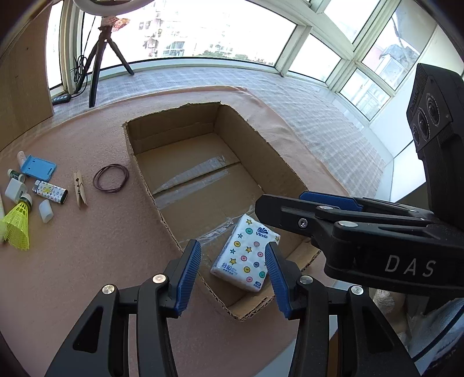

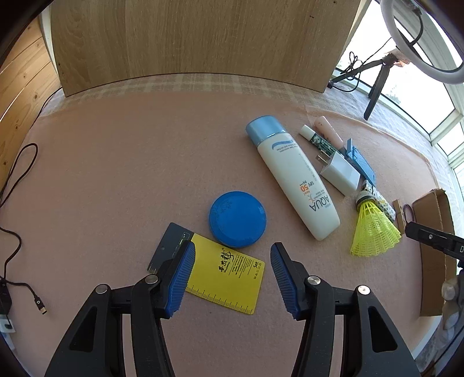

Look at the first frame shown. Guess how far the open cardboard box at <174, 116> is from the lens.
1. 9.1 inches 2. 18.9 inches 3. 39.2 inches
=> 1
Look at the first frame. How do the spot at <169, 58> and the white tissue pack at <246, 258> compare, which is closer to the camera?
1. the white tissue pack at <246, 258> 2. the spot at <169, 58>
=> 1
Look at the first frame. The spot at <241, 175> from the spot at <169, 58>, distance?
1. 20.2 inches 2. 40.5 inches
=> 1
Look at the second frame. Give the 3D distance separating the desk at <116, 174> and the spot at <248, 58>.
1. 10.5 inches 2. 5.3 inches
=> 1
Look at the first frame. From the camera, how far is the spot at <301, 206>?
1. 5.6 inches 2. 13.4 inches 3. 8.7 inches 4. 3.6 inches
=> 4
